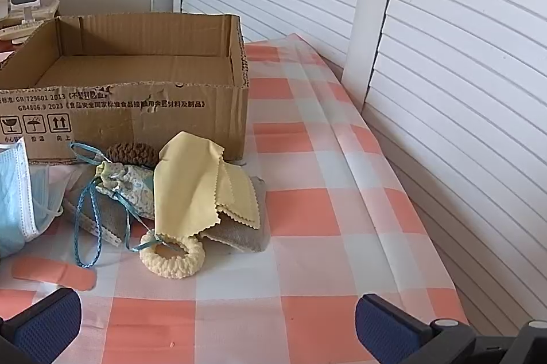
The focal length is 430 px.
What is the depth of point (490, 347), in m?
0.077
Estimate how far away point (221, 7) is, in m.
0.907
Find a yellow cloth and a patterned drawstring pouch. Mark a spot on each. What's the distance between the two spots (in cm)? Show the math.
Yellow cloth: at (194, 180), depth ≈ 32.7 cm
Patterned drawstring pouch: at (128, 184), depth ≈ 31.4 cm
Offset in the image plane ≈ 4.8 cm
Depth offset = 32.7 − 31.4 = 1.3 cm
Distance = √(offset in the image plane² + depth offset²) = √(4.8² + 1.3²) = 5.0 cm
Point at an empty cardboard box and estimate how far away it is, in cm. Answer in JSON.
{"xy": [119, 101], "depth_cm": 34.5}
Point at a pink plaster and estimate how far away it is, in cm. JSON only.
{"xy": [53, 273], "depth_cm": 28.5}
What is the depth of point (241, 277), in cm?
29.3
